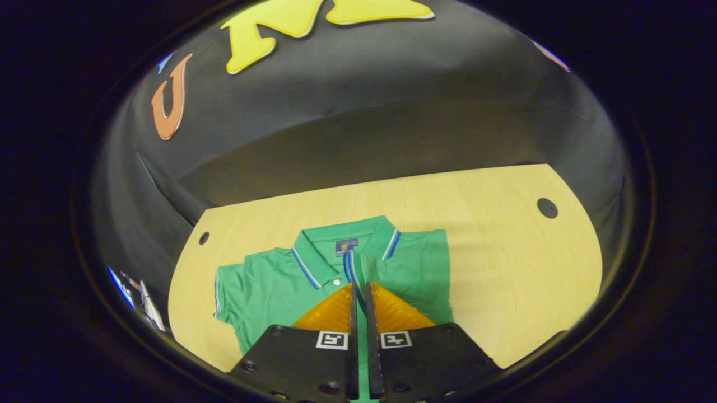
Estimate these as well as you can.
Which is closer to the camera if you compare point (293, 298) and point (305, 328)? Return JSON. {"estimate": "point (305, 328)"}
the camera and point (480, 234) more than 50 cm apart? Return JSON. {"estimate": false}
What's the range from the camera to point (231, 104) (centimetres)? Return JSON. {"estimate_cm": 20.5}
